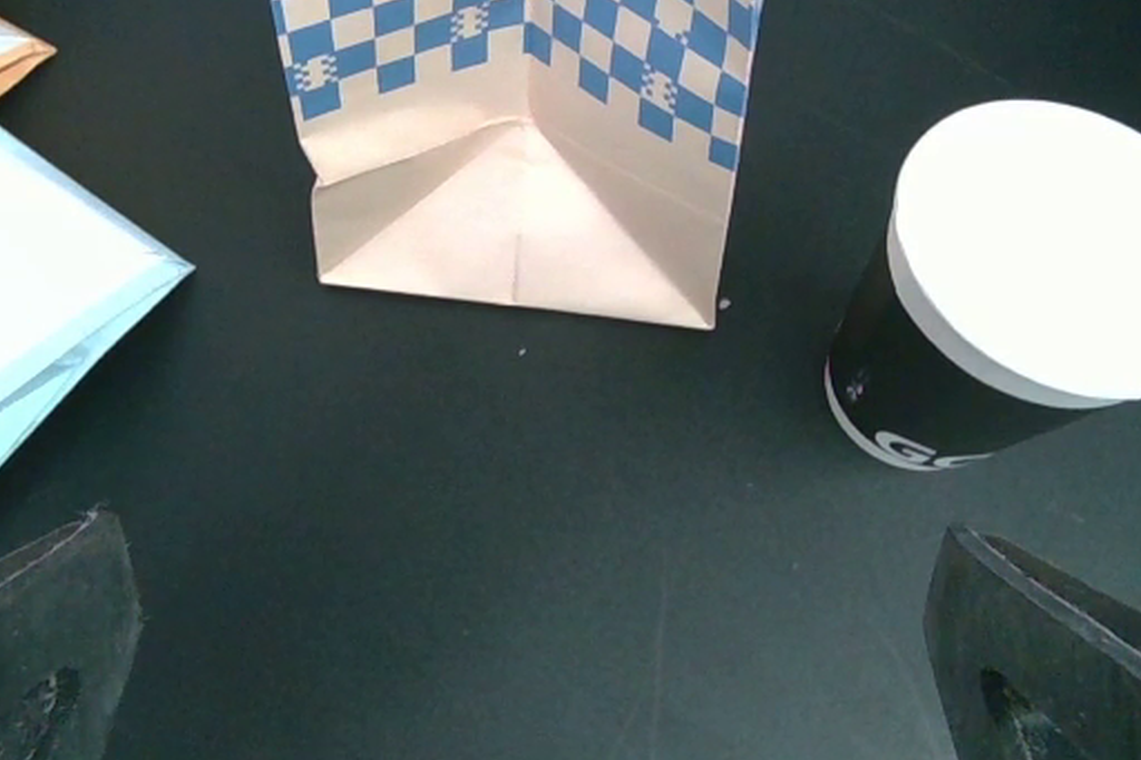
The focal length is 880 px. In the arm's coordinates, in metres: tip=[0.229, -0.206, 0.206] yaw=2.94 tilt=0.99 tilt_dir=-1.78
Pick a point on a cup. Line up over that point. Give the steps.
Cup: pixel (1052, 275)
Spot straight below the gripper: (527, 716)
Gap right in the image ~ 0.131 m
Gap up in the image ~ 0.093 m
Image right, in the arm's axes = (cos(yaw), sin(yaw)) = (cos(2.94), sin(2.94)) = (-0.980, 0.200)
Image up, in the arm's axes = (-sin(yaw), cos(yaw)) = (-0.200, -0.980)
Move = gap right * image right + gap up * image up = 0.131 * (-0.980, 0.200) + 0.093 * (-0.200, -0.980) = (-0.147, -0.065) m
Goal = tip + move = (0.229, -0.206) + (-0.147, -0.065) = (0.082, -0.271) m
Distance to move = sqrt((-0.147)**2 + (-0.065)**2) = 0.161 m
Lined up before the move (within 0.02 m)? 0.161 >= 0.02, so no
